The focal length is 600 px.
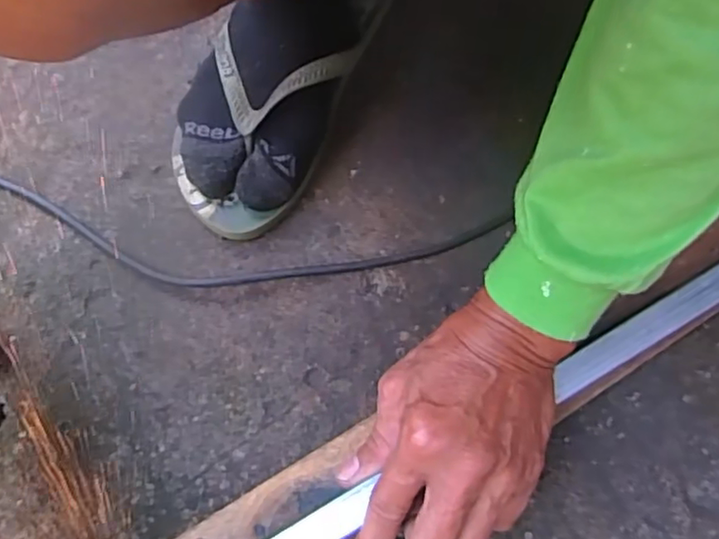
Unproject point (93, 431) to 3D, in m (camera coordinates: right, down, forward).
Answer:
(-0.161, 0.098, 0.380)

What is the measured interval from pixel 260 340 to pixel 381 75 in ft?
0.742

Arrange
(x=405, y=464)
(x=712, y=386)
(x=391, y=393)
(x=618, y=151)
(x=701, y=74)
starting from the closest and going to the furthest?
1. (x=701, y=74)
2. (x=618, y=151)
3. (x=405, y=464)
4. (x=391, y=393)
5. (x=712, y=386)

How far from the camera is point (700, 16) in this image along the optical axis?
19.4cm

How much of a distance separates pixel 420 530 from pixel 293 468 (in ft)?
0.295

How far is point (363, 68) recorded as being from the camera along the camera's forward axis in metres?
0.469

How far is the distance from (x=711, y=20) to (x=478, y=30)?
0.337 meters

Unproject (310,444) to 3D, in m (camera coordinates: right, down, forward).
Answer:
(-0.029, 0.106, 0.371)

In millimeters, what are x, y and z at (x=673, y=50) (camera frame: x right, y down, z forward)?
(113, -78, 206)

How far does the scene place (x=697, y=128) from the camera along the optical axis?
212mm

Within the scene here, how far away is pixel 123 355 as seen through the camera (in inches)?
15.61

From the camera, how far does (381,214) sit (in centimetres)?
42.9

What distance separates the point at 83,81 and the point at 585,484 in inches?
18.26

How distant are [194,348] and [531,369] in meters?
0.214

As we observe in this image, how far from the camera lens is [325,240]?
0.422 metres

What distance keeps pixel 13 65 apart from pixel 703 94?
49.9cm

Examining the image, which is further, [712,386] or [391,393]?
[712,386]

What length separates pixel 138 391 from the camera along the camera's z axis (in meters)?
0.388

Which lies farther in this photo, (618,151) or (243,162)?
(243,162)

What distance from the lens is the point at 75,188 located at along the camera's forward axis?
443 millimetres

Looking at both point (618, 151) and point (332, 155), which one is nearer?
point (618, 151)

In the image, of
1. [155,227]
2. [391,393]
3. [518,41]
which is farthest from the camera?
[518,41]

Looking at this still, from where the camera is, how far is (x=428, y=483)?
0.298 metres
